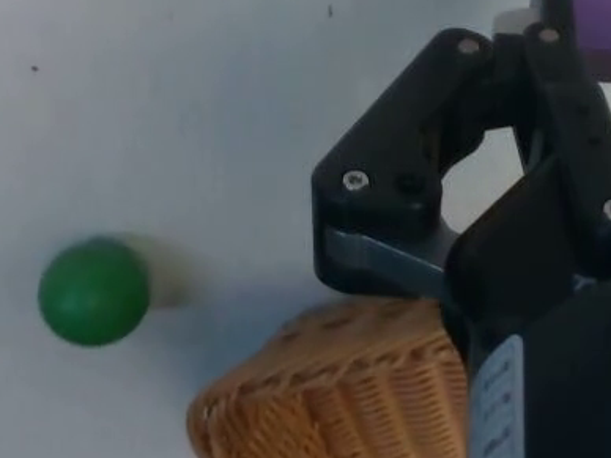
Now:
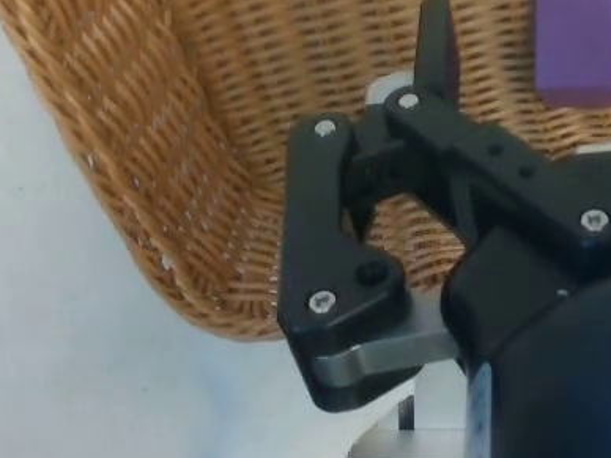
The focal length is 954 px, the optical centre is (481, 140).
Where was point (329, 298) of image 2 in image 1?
moved
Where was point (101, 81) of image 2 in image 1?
out of view
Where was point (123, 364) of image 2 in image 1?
out of view
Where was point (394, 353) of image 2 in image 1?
moved
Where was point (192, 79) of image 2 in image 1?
[317, 435]
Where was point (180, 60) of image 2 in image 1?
[308, 424]
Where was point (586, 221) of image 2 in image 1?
moved
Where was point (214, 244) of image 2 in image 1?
out of view
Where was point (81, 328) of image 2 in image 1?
out of view
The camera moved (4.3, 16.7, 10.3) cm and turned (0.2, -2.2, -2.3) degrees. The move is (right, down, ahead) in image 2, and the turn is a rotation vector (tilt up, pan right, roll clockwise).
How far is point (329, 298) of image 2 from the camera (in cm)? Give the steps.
Same point in image 1: it moved, so can't triangulate
Depth by eye ≈ 14.0 cm
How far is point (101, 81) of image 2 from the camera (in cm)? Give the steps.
Same point in image 1: out of view, so can't triangulate
Depth by eye ≈ 33.1 cm
